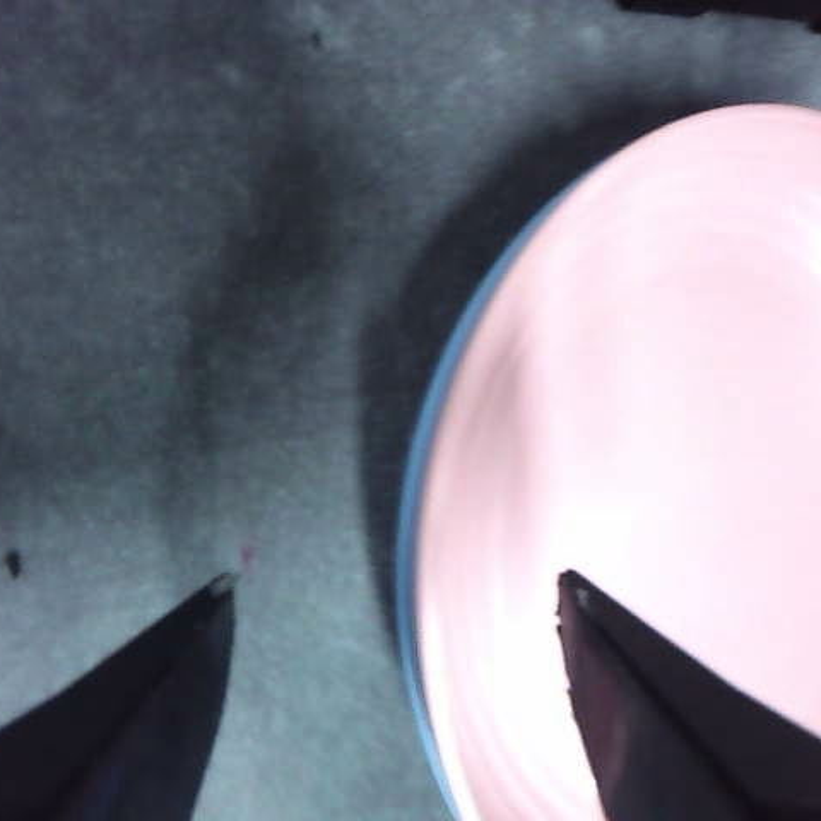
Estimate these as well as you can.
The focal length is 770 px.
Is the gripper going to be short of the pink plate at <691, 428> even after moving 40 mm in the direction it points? Yep
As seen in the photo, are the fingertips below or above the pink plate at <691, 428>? Below
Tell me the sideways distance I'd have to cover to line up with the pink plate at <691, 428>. 74 mm to the right
